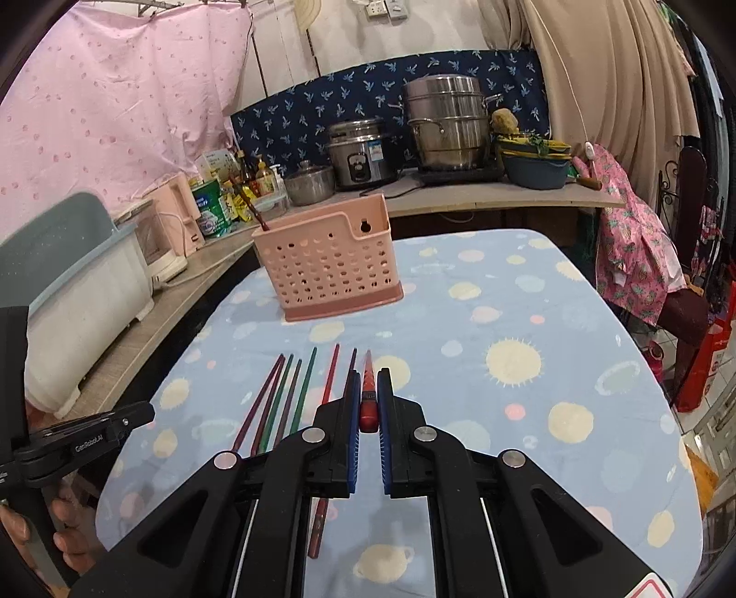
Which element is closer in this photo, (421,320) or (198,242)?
(421,320)

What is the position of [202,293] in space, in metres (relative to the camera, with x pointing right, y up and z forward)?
(-0.334, 0.031, 0.498)

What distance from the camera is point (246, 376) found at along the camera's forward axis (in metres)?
0.347

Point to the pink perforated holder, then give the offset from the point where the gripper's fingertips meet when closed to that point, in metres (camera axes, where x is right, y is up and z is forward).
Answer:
(329, 272), offset (-0.057, 0.087, 0.256)

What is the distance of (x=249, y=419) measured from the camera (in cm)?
28.7

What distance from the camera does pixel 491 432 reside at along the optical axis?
217mm

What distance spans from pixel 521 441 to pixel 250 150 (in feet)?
4.948

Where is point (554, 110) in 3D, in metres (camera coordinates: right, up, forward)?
(0.734, 0.790, 0.744)

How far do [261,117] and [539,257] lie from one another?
4.282ft

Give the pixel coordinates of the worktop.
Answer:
(528, 331)

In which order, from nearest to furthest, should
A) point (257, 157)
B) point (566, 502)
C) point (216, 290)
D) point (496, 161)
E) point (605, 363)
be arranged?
1. point (566, 502)
2. point (605, 363)
3. point (216, 290)
4. point (496, 161)
5. point (257, 157)

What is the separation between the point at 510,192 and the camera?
27.37 inches

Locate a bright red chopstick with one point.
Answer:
[368,391]

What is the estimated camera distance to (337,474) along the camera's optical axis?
0.062 metres

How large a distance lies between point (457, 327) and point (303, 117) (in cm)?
120.5

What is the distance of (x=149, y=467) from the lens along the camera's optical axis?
0.235 metres

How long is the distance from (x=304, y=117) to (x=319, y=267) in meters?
1.072

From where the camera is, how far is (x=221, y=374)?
0.362m

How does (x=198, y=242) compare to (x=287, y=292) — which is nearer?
(x=287, y=292)

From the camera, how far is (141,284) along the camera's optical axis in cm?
42.1
